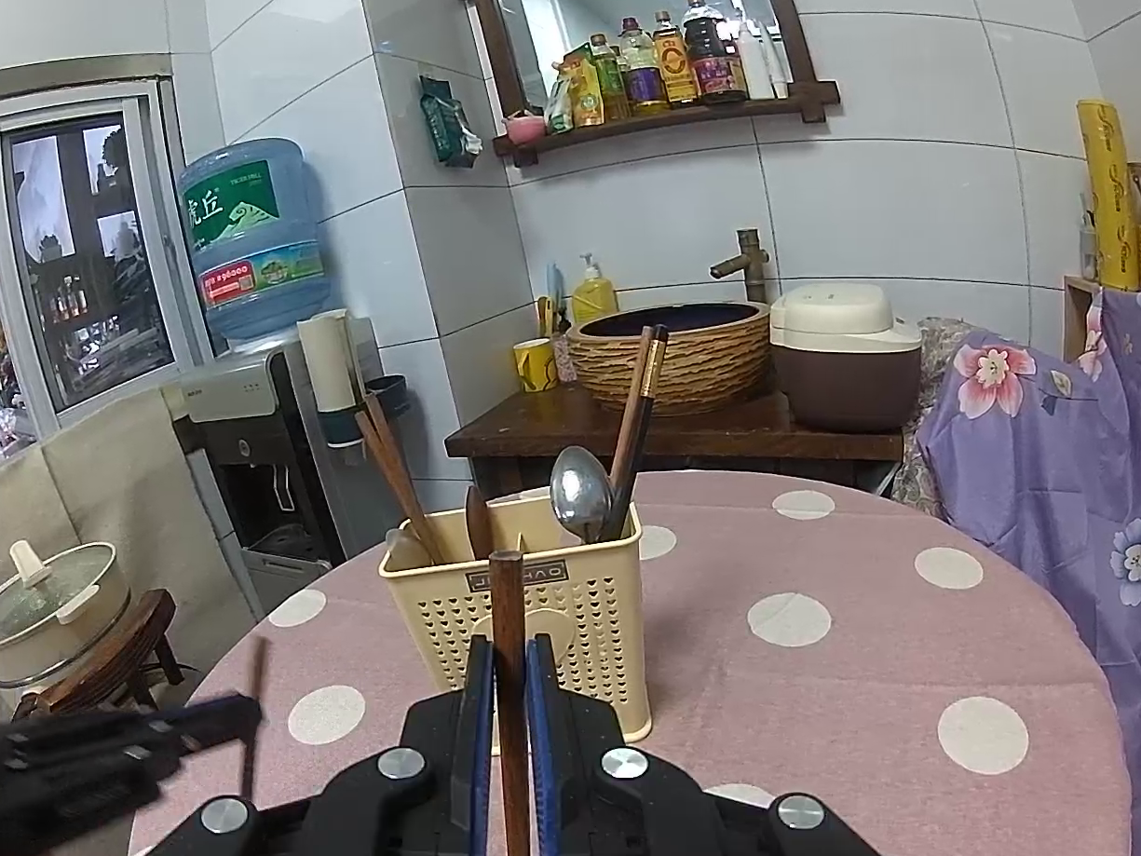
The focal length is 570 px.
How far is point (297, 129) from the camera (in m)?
0.953
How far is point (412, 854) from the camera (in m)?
0.064
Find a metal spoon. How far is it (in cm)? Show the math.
Location: (581, 483)
Edge pixels: (550, 495), (611, 495)
Apparent span = 611 - 550 = 61 px
True span ≈ 3.6 cm
Distance from the camera = focal length · true span / apparent span = 570 · 3.6 / 61 = 33.6 cm
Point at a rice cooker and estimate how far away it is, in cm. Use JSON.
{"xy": [845, 358], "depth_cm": 63.7}
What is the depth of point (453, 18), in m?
0.976
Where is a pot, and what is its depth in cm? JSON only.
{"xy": [59, 605], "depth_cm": 56.6}
